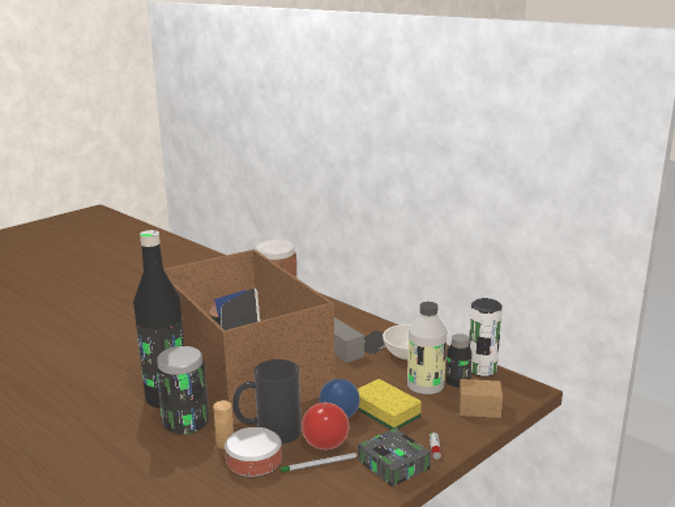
How far is it from the can at (485, 336) over to the bottle at (156, 314), in meters? 0.56 meters
Which one's further back, the can at (485, 336) or the pencil at (319, 463)? the can
How far does pixel (428, 362) lie from the point of view of this shot, in meters? 1.33 meters
More than 3 meters between the camera and the box at (481, 397)? (yes/no) no
Which is nearest the camera out of pixel (187, 30) and pixel (357, 378)? pixel (357, 378)
Range to pixel (610, 472), in meters? 1.63 meters
More than 0.81 meters between the camera and the bottle at (156, 314)? (yes/no) yes
So how far away from us is pixel (452, 353) in this picture, in meters? 1.35 meters
